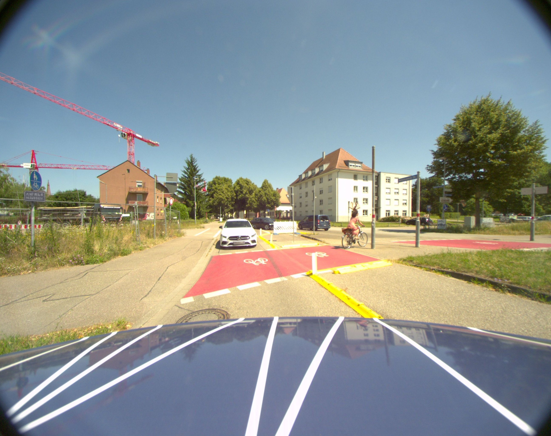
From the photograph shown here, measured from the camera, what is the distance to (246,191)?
7000cm

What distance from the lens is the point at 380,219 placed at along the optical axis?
4293cm

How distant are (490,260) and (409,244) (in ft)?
15.8

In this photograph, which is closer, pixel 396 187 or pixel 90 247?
pixel 90 247

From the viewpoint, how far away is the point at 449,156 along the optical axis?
1756 centimetres

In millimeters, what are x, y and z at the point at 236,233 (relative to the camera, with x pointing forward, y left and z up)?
(9498, 1954, -655)

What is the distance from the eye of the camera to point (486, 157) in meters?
16.3

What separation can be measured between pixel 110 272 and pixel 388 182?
5391cm

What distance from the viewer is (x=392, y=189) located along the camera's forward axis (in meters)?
47.8

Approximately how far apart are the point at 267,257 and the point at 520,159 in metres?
21.1

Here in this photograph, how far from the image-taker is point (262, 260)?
7.24m

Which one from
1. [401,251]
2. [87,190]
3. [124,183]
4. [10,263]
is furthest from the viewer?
[87,190]

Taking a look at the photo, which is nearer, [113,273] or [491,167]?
[113,273]

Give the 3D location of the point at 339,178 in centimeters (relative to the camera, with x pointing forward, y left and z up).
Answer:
(4257, -1383, 925)

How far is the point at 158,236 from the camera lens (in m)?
10.9

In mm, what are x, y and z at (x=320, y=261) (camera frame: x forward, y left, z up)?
(7029, -1604, -1481)

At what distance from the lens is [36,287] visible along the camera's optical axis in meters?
4.49

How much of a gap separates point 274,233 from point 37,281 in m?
13.7

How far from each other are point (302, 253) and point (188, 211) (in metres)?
47.1

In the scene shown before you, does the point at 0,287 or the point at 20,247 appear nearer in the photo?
the point at 0,287

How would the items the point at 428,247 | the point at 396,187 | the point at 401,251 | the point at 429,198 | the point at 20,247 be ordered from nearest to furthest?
1. the point at 20,247
2. the point at 401,251
3. the point at 428,247
4. the point at 396,187
5. the point at 429,198

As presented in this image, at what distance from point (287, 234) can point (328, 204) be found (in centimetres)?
3092

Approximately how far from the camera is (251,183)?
6957 cm
